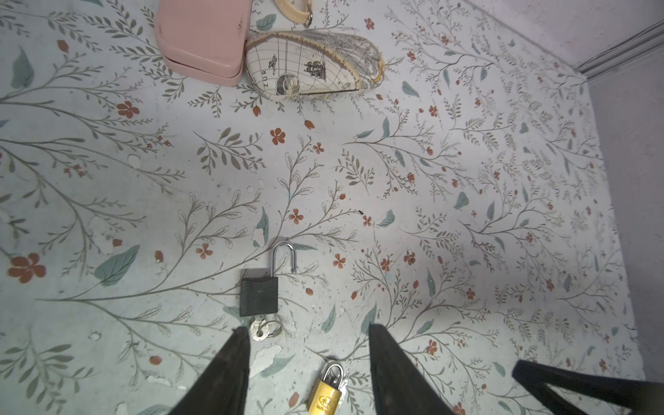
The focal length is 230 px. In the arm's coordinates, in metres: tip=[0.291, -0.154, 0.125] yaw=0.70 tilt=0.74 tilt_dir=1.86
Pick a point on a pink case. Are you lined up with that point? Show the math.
Pink case: pixel (201, 36)
Going straight down, the gripper lands at: (264, 295)
Error right in the image: about -0.064 m
Error up in the image: about 0.203 m
Image right, in the arm's axes = (cos(yaw), sin(yaw)) = (cos(0.70), sin(0.70)) = (0.765, 0.644)
Image up, in the arm's axes = (-sin(yaw), cos(yaw)) = (-0.644, 0.765)
Move = error right * image right + error up * image up = -0.064 * (0.765, 0.644) + 0.203 * (-0.644, 0.765) = (-0.180, 0.114) m
New position = tip + move = (0.291, -0.154) + (-0.180, 0.114) = (0.111, -0.040) m
Length of the move = sqrt((-0.180)^2 + 0.114^2) = 0.213 m
Lined up (within 0.02 m)? 0.213 >= 0.02, so no
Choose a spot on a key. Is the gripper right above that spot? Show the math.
Key: pixel (258, 330)
Going straight down, the gripper lands at: (264, 295)
Error right in the image: about -0.003 m
Error up in the image: about -0.027 m
Image right, in the arm's axes = (cos(yaw), sin(yaw)) = (cos(0.70), sin(0.70)) = (0.765, 0.644)
Image up, in the arm's axes = (-sin(yaw), cos(yaw)) = (-0.644, 0.765)
Move = error right * image right + error up * image up = -0.003 * (0.765, 0.644) + (-0.027) * (-0.644, 0.765) = (0.015, -0.023) m
New position = tip + move = (0.291, -0.154) + (0.015, -0.023) = (0.306, -0.177) m
Length of the move = sqrt(0.015^2 + (-0.023)^2) = 0.027 m
Lined up (within 0.02 m)? 0.027 >= 0.02, so no
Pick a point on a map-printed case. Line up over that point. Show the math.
Map-printed case: pixel (312, 64)
Going straight down, the gripper lands at: (264, 295)
Error right in the image: about 0.034 m
Error up in the image: about 0.200 m
Image right, in the arm's axes = (cos(yaw), sin(yaw)) = (cos(0.70), sin(0.70)) = (0.765, 0.644)
Image up, in the arm's axes = (-sin(yaw), cos(yaw)) = (-0.644, 0.765)
Move = error right * image right + error up * image up = 0.034 * (0.765, 0.644) + 0.200 * (-0.644, 0.765) = (-0.103, 0.175) m
New position = tip + move = (0.291, -0.154) + (-0.103, 0.175) = (0.188, 0.021) m
Length of the move = sqrt((-0.103)^2 + 0.175^2) = 0.203 m
Lined up already (within 0.02 m)? 0.203 >= 0.02, so no
